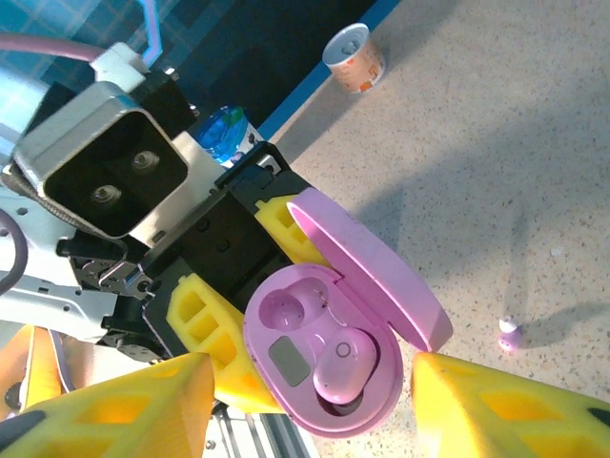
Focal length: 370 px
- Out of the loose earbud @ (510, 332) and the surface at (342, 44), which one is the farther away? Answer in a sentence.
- Of the loose earbud @ (510, 332) and the surface at (342, 44), the one farther from the camera is the surface at (342, 44).
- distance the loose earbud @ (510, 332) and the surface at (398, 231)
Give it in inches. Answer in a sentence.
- The actual distance between the loose earbud @ (510, 332) and the surface at (398, 231) is close to 6 inches.
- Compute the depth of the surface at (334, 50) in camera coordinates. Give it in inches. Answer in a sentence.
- The depth of the surface at (334, 50) is 21 inches.
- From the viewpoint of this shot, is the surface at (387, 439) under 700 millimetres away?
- yep
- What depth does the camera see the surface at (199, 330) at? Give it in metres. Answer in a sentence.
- The range from the camera to the surface at (199, 330) is 0.14 metres.
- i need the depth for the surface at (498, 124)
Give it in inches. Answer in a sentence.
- The surface at (498, 124) sits 16 inches from the camera.
